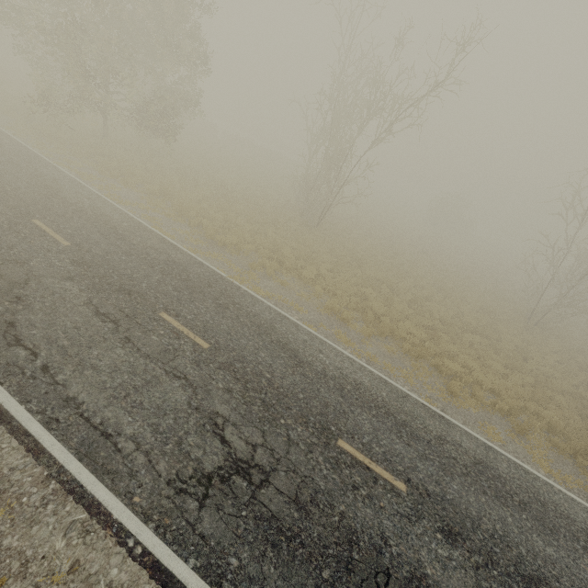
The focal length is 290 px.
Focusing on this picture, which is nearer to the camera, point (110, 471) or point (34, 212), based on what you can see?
point (110, 471)

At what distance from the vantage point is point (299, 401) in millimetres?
7637

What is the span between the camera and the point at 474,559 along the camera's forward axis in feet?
19.5

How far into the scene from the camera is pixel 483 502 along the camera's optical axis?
23.6 feet

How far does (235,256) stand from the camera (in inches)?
539

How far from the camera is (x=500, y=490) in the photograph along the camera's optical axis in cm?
773

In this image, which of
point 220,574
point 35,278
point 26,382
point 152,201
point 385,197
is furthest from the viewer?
point 385,197

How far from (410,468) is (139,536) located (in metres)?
5.90

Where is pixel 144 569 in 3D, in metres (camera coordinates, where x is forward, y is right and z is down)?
(4.27, -2.17, 4.00)

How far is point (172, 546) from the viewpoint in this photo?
14.8ft

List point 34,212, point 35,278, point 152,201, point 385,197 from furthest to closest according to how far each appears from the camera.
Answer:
point 385,197 → point 152,201 → point 34,212 → point 35,278

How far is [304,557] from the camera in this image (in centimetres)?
496

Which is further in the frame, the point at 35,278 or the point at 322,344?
the point at 322,344

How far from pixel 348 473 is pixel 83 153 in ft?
67.5

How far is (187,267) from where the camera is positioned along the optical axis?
1097 cm

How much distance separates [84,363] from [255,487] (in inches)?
174

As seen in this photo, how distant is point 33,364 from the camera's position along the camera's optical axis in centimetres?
595

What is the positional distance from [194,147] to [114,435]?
3089cm

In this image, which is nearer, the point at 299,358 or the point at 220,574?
the point at 220,574

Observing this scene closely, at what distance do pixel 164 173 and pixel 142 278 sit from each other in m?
13.4

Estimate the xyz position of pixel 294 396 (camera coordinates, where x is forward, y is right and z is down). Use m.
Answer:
(7.69, 0.01, 2.68)

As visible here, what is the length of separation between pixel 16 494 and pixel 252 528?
3654 millimetres

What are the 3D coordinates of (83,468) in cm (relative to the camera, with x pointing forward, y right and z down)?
(489, -351, 290)
